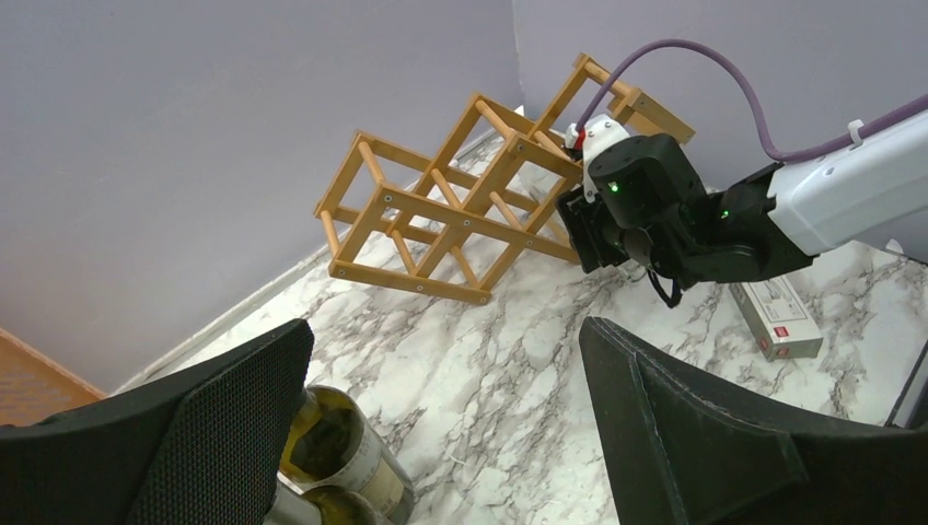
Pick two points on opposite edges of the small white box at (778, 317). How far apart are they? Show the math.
Real size ≈ 6.4 cm
Edges: (752, 331), (803, 304)
Apparent size = √((803 − 752)² + (331 − 304)²) = 58 px
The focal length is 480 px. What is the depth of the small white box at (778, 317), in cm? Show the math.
Depth = focal length × real size / apparent size = 480 × 6.4 / 58 = 53.0 cm
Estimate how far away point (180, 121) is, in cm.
57.2
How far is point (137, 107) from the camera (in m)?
0.535
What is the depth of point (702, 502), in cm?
7.6
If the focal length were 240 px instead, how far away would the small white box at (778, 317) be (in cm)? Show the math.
Depth = focal length × real size / apparent size = 240 × 6.4 / 58 = 26.5 cm
